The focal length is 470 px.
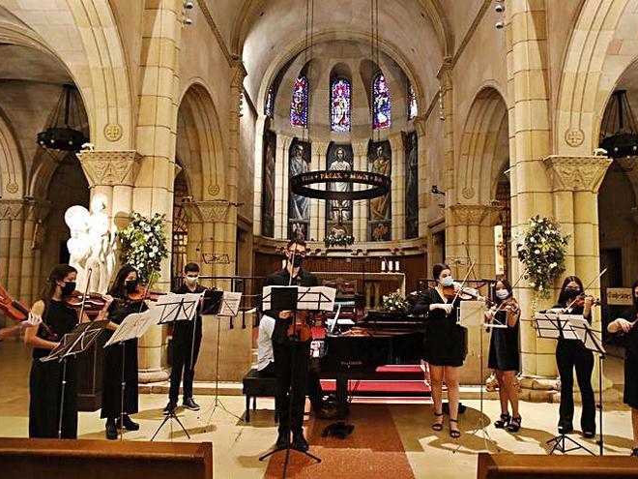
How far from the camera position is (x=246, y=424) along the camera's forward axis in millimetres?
5171

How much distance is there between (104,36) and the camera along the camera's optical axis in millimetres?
6872

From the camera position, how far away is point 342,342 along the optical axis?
4.78 m

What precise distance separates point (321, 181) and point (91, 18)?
528cm

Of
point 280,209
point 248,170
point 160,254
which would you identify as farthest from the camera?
point 280,209

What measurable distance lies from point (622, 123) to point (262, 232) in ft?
41.4

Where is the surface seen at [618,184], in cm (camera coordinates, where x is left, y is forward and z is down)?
(-913, 1404, -168)

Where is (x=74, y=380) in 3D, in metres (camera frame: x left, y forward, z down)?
(1.95, 3.77, 1.13)

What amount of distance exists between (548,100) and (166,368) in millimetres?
7271

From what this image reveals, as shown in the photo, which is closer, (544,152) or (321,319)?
(321,319)

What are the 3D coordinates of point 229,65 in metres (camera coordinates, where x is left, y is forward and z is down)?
(2.38, 12.51, -4.65)

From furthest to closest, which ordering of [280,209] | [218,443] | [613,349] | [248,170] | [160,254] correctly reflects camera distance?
[280,209] → [248,170] → [613,349] → [160,254] → [218,443]

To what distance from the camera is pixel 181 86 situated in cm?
866

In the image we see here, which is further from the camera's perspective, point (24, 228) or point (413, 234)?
point (413, 234)

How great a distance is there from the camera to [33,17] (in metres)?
6.91

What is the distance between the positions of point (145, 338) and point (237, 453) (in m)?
3.33

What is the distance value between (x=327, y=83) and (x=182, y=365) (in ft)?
60.5

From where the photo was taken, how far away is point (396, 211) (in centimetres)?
1989

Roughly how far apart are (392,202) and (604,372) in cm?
1252

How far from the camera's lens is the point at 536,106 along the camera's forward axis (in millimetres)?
7060

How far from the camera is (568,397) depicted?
480 centimetres

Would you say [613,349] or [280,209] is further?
[280,209]

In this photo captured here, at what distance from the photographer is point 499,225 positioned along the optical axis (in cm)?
1396
